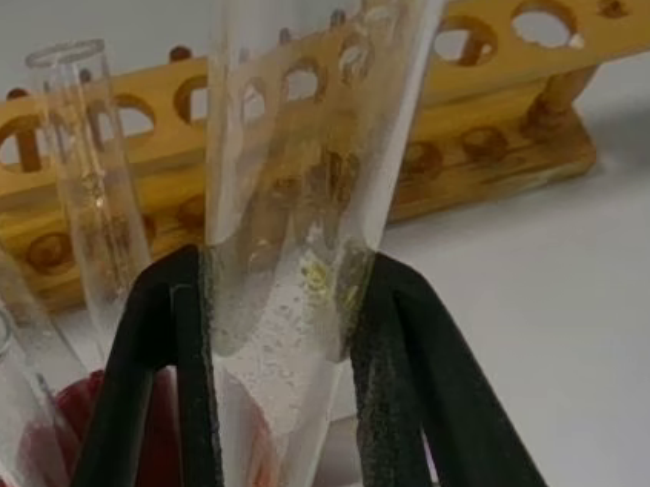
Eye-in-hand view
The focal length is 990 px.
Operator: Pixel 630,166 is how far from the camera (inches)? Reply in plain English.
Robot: Pixel 630,166 sits 17.3in from the camera.
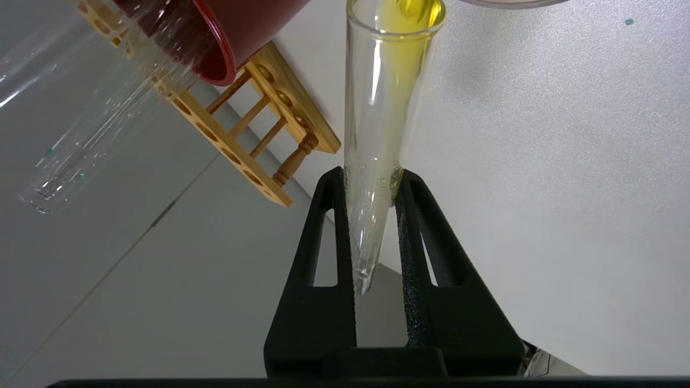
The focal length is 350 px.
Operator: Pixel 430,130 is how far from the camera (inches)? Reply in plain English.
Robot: Pixel 430,130 sits 9.7in from the camera.
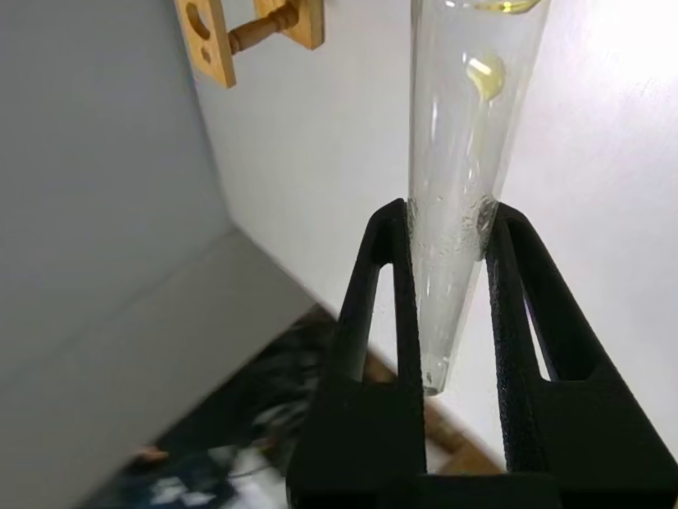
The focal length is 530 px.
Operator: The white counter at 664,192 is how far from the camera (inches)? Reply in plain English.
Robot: The white counter at 664,192 sits 9.8in from the camera.
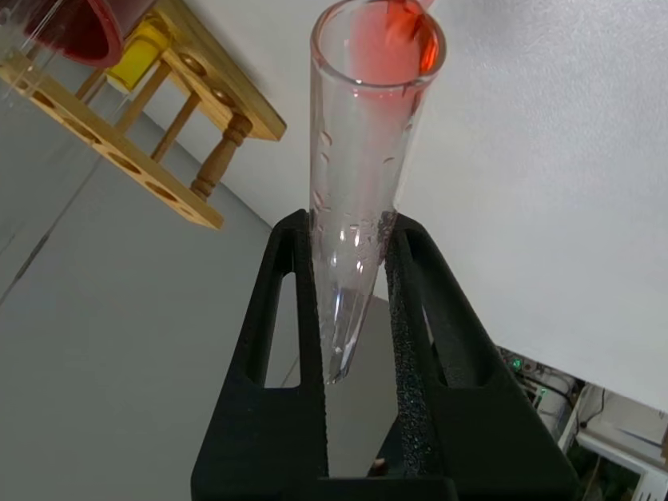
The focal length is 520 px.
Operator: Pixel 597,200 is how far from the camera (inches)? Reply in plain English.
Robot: Pixel 597,200 sits 9.8in from the camera.
